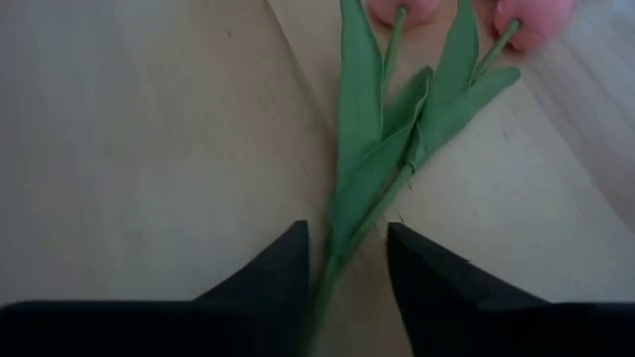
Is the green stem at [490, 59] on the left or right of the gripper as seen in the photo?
Easy: right.
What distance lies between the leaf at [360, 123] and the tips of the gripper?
That's about 4.3 centimetres.
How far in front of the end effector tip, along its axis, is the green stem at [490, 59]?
7.4 centimetres in the pointing direction.
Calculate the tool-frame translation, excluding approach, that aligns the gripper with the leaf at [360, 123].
The gripper should go 0.5 centimetres to the right and 3.2 centimetres up.
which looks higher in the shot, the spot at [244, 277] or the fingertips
In the shot, the fingertips appear higher than the spot at [244, 277].
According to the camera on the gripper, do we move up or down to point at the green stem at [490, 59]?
Direction: up.
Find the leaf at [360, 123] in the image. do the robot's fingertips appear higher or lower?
The robot's fingertips are lower in the image.
